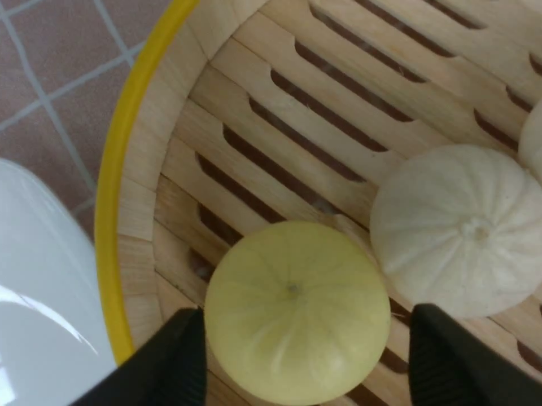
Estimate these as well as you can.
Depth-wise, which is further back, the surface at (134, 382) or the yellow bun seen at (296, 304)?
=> yellow bun seen at (296, 304)
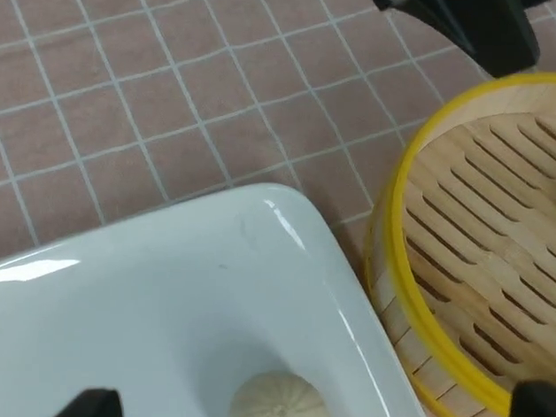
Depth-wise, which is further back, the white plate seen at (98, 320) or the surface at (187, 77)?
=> surface at (187, 77)
